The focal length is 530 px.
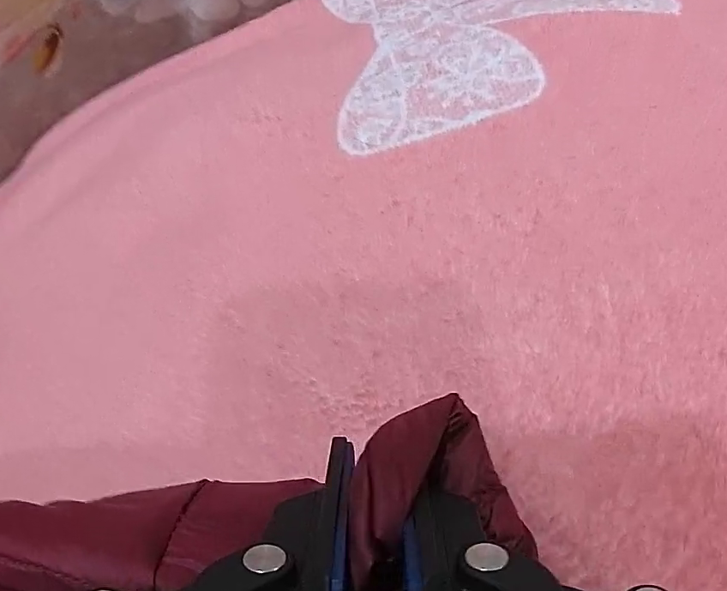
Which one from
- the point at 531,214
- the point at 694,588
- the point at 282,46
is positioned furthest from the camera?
the point at 282,46

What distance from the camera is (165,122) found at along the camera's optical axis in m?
0.34

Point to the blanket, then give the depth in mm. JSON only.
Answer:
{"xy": [631, 264], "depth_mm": 143}

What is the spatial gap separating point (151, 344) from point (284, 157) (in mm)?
114

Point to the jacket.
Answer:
(31, 564)

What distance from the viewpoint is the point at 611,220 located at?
157 millimetres

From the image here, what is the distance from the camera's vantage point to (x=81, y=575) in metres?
0.11

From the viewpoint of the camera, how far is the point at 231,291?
21.2 centimetres

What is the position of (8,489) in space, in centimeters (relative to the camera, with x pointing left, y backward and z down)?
(17.4, -20.3, 9.1)

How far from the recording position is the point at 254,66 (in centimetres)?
35.8

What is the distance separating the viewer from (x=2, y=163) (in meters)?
0.47

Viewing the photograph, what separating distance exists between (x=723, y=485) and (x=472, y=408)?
0.221 ft

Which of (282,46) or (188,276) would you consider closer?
(188,276)

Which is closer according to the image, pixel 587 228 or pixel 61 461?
pixel 587 228

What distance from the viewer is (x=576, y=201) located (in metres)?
0.17

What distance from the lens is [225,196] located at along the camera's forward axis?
0.868ft

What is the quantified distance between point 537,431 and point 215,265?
0.528 feet

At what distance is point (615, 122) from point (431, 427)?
15.0 centimetres

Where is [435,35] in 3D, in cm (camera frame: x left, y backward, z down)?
(-4.1, -28.8, -15.5)
